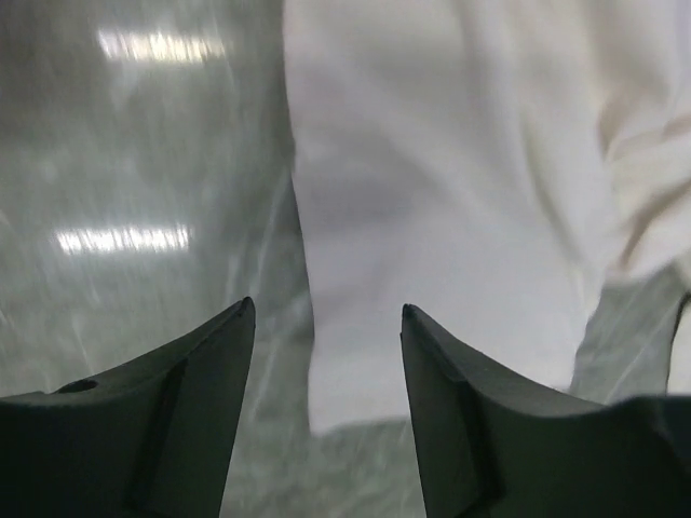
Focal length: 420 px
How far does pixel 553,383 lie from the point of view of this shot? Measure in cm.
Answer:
approx. 29.9 centimeters
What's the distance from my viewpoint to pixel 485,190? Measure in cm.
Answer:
approx. 22.9 centimeters
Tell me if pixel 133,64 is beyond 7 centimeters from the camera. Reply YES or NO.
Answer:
YES
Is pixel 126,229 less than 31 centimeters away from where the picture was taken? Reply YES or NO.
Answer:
YES
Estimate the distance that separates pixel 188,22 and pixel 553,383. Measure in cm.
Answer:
approx. 30.9 centimeters
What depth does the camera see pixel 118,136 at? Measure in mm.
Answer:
approx. 180 millimeters
